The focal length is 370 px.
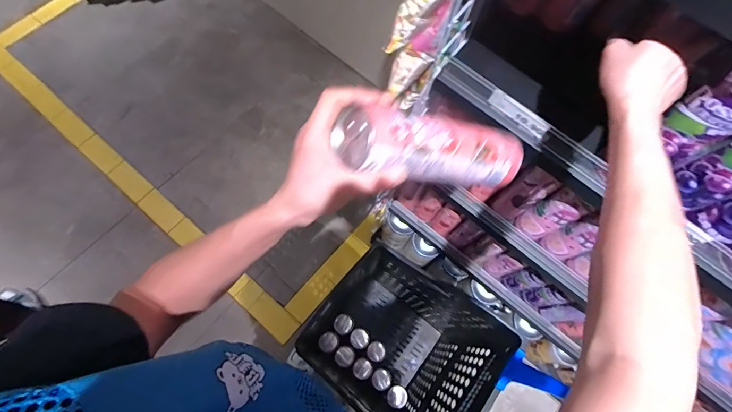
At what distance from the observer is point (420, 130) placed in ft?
1.086

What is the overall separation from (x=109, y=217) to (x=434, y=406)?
5.257 feet

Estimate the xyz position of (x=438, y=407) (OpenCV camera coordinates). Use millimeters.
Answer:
(210, 585, 1068)

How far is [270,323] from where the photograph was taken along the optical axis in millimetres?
1542

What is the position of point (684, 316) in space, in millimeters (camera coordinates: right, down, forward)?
(224, 78, 259)

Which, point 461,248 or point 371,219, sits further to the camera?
point 371,219

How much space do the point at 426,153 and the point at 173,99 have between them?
6.410ft

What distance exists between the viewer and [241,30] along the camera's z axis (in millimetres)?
2052

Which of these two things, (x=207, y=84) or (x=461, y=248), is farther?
(x=207, y=84)

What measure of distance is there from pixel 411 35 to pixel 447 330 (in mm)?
1179

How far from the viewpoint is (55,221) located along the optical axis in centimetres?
172.0

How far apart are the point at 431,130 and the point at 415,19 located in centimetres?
20.5

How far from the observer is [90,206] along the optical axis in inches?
68.58

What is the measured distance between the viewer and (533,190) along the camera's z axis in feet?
2.208

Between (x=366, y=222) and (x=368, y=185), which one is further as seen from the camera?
(x=366, y=222)

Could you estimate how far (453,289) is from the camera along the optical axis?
52.98 inches

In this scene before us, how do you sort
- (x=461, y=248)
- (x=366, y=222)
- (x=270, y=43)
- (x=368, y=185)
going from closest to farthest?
(x=368, y=185), (x=461, y=248), (x=366, y=222), (x=270, y=43)

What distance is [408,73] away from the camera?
55.5 centimetres

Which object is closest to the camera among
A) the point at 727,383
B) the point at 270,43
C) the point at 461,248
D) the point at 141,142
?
the point at 727,383

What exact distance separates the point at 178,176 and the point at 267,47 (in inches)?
34.12

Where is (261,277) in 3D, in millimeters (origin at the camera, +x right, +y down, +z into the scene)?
(-450, 310, 1588)

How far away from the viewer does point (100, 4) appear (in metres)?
2.193

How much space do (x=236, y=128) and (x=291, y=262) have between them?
0.823m
